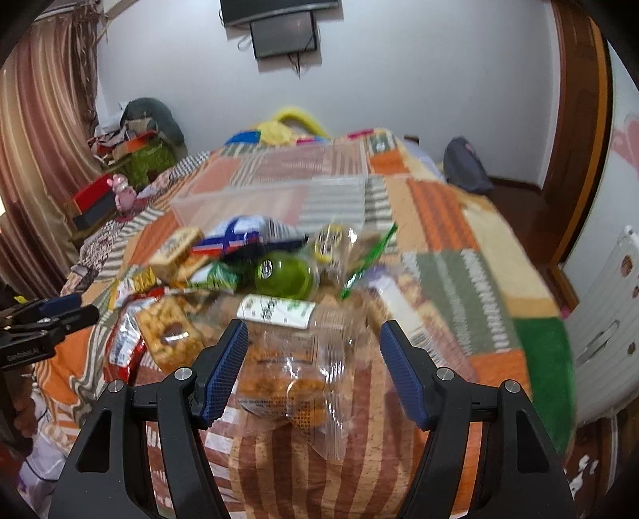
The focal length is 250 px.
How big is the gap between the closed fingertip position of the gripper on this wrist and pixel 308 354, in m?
0.030

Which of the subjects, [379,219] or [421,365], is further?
[379,219]

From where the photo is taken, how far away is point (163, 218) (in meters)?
0.436

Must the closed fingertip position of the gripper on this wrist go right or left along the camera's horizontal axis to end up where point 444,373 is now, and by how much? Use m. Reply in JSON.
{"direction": "right", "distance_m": 0.044}

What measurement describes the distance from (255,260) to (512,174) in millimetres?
2179

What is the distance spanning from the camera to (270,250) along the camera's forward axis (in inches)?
8.06

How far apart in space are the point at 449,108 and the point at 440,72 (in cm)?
25.9

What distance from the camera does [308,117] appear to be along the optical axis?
4.588ft

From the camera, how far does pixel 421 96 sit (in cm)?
118.7

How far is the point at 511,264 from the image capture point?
0.220m

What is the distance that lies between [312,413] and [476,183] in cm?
158.2

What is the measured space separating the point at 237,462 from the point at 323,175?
0.644 m

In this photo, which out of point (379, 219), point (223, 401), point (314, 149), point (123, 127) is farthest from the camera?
point (123, 127)

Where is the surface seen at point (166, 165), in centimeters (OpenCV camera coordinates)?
(-108.7, -74.8, 149.2)

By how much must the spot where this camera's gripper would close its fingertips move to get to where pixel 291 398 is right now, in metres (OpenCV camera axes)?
(-0.014, 0.045, 0.006)

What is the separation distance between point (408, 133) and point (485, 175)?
585mm

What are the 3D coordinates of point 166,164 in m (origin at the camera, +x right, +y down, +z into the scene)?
(-1.088, -0.751, 1.492)

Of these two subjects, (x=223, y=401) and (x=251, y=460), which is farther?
(x=251, y=460)

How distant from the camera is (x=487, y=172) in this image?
1.456 m

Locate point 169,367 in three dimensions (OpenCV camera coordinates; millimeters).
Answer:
(-114, 80, 160)

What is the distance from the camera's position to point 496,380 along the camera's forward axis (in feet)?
0.434

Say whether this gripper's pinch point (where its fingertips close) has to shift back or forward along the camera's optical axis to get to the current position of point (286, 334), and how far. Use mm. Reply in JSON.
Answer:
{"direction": "forward", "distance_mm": 31}

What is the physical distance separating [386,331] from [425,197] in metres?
0.279

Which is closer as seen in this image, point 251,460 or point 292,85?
point 251,460

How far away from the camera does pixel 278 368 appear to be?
14.8 cm

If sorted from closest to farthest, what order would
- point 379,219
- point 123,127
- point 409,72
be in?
1. point 379,219
2. point 409,72
3. point 123,127

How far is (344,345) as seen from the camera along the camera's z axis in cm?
15.7
